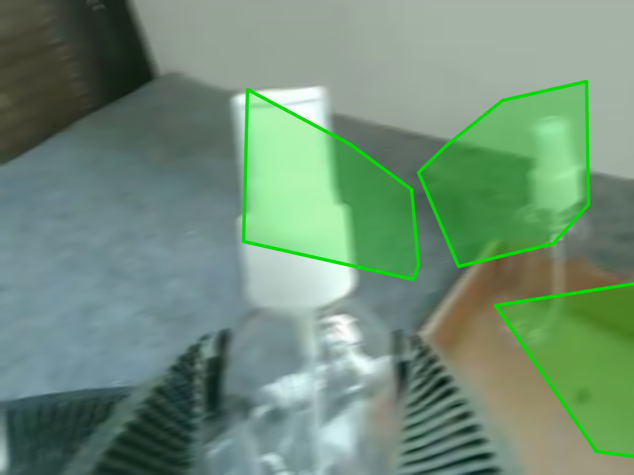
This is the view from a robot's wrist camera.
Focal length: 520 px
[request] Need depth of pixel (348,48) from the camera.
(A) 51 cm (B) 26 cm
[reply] A
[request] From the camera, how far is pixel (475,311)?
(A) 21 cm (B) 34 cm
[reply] B
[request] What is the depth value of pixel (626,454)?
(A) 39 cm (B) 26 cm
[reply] B
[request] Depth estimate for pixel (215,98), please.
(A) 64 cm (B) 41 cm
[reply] A
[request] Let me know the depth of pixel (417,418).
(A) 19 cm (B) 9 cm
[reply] B
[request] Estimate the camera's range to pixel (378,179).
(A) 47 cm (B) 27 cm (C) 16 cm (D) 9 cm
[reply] A
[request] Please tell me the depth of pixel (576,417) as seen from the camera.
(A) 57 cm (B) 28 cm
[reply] B
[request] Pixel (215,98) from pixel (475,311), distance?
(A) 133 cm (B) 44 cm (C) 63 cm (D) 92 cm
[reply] B
